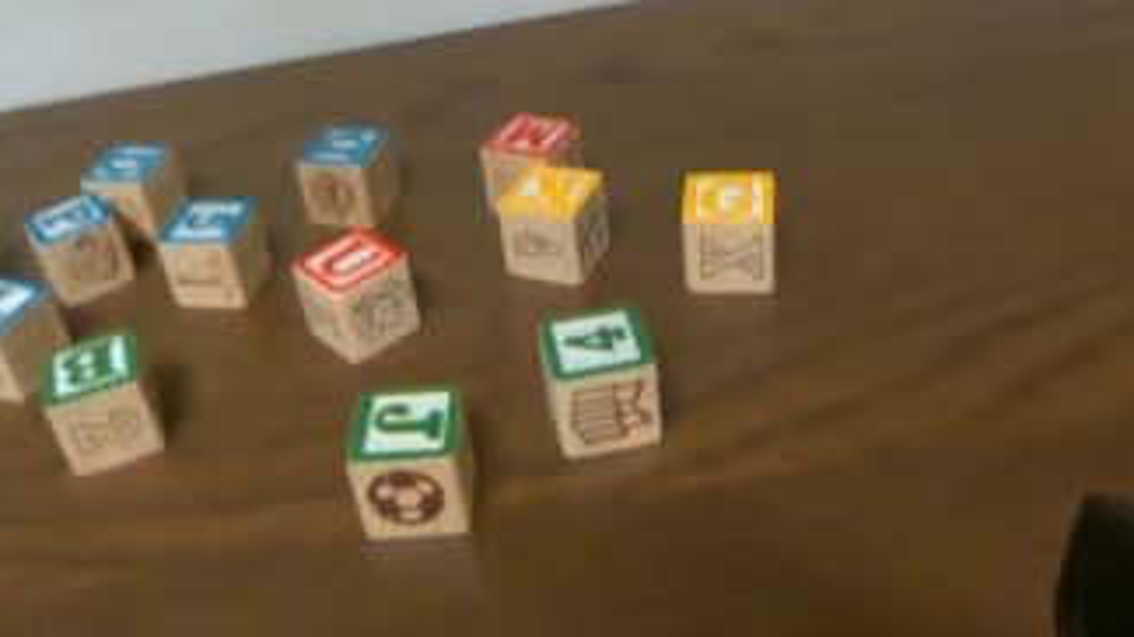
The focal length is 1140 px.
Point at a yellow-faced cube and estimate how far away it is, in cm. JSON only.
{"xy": [554, 222], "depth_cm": 39.7}
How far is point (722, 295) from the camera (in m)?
0.391
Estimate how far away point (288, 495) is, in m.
0.342
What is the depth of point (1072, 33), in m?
0.511
